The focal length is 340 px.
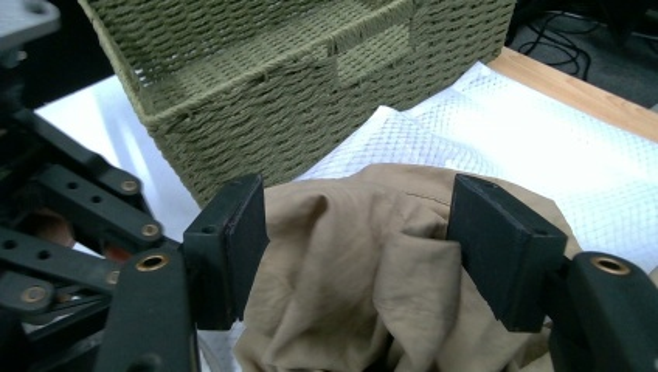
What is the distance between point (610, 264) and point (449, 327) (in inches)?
2.12

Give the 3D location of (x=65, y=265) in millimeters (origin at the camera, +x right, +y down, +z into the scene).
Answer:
(-90, 28, 115)

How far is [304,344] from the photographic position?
0.483 feet

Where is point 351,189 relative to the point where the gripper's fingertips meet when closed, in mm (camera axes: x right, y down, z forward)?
(0, -5, 23)

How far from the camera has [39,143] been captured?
130mm

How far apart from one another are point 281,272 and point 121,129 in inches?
13.94

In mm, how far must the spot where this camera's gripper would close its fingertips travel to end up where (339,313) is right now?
59

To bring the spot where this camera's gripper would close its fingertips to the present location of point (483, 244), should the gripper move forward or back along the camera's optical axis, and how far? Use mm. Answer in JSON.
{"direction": "back", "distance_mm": 27}

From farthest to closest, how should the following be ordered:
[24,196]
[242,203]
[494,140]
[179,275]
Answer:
[494,140]
[24,196]
[242,203]
[179,275]

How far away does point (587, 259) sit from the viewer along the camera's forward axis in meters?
0.065

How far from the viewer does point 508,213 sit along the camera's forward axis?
0.255 ft

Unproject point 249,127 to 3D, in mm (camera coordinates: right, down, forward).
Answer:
(-60, -44, 256)

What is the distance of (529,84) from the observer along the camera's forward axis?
0.379m

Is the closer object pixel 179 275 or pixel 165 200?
pixel 179 275

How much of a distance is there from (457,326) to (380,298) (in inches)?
1.03

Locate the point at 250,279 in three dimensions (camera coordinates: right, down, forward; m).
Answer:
(-0.020, 0.025, 0.089)

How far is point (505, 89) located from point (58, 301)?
399mm

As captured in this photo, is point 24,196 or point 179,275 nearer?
point 179,275

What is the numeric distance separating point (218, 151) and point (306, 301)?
153 mm

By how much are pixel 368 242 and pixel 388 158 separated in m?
0.176

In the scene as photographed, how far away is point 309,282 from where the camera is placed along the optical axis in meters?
0.141

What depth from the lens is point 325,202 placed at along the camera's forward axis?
13.1 cm

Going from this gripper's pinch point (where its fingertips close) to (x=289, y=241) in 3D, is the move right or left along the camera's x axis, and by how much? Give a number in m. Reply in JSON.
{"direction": "left", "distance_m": 0.025}

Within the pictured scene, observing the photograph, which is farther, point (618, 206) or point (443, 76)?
point (443, 76)

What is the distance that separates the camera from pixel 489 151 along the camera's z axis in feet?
1.023

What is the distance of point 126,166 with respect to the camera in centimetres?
35.7

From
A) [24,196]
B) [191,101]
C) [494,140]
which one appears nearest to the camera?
[24,196]
